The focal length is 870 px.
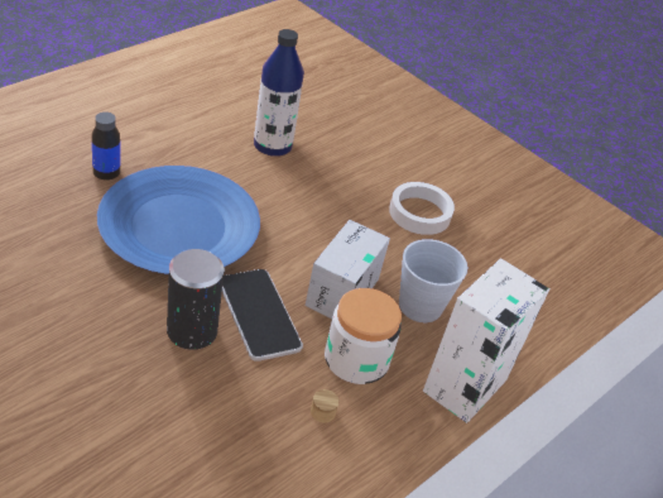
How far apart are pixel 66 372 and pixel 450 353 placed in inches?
18.25

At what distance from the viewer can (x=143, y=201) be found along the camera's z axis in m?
1.27

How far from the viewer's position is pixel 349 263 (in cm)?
113.6

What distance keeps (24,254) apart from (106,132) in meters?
0.22

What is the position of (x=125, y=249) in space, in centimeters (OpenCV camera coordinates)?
(-28.4, 0.1, 118.3)

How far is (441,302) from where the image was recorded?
45.75 inches

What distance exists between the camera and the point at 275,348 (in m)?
1.11

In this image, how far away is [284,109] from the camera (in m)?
1.35

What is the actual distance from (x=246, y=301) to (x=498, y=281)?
33.7 cm

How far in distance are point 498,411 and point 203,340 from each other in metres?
0.38

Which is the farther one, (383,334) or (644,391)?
(383,334)

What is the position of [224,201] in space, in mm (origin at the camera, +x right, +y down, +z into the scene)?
(-161, -71, 1296)

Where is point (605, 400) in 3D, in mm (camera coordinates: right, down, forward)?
(129, 71, 424)

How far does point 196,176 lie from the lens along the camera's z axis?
131.9 cm

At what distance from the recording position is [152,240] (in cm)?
122.0

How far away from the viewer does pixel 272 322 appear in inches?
44.85

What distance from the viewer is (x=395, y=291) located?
1.23 m

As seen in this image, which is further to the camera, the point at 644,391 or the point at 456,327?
the point at 456,327

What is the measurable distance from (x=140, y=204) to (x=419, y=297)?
1.427 feet

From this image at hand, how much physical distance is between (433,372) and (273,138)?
0.50 metres

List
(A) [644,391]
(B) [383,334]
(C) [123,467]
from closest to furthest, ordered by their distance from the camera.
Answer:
(A) [644,391] < (C) [123,467] < (B) [383,334]

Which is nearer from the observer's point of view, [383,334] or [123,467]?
[123,467]

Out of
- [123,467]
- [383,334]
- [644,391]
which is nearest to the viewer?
[644,391]
